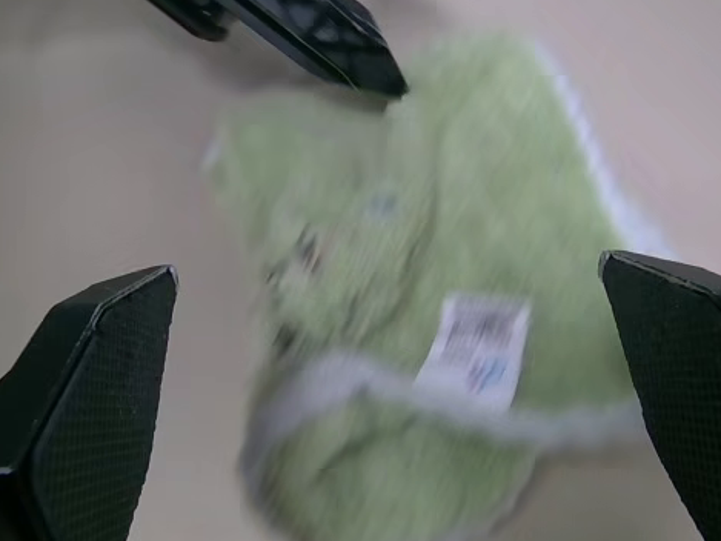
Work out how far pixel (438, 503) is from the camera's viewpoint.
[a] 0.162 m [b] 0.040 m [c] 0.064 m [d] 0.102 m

a

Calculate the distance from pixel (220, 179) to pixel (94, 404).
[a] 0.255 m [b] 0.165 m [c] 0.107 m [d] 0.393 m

b

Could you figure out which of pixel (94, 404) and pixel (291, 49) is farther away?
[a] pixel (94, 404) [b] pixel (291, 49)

b

